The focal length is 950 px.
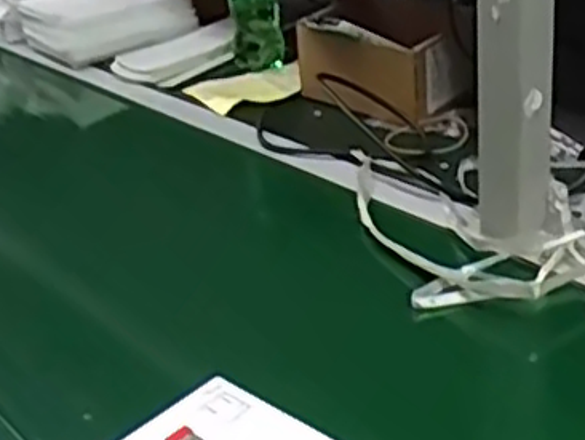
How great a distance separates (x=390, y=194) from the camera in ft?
2.682

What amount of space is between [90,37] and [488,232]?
0.677m

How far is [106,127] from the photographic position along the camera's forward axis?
1.351 meters

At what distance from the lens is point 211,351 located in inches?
74.23

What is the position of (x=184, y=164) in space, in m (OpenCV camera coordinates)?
(-0.176, -0.092, 1.558)

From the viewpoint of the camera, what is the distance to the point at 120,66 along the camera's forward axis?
3.824ft

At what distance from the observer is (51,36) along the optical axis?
122.4cm

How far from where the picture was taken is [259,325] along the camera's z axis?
1891 millimetres

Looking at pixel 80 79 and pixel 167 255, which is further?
pixel 167 255

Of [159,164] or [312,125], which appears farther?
[159,164]

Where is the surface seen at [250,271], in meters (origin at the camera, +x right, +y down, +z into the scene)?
(-0.081, 0.097, 1.831)

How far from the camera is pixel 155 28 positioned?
1.237m

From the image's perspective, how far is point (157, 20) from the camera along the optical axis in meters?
1.231

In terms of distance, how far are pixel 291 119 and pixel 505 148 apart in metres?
0.387

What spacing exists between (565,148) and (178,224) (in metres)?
0.919

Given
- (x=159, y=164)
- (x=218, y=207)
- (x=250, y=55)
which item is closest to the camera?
(x=250, y=55)

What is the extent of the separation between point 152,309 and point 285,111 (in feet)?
2.855

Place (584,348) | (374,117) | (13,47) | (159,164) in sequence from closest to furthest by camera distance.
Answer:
(584,348) < (374,117) < (13,47) < (159,164)

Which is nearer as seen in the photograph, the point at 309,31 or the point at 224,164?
the point at 309,31

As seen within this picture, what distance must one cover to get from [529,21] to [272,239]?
1070 millimetres

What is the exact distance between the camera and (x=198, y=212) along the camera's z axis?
1.680 metres

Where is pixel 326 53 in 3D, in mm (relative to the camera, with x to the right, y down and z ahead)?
(35, -168, 956)

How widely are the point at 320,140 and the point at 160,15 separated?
347 mm
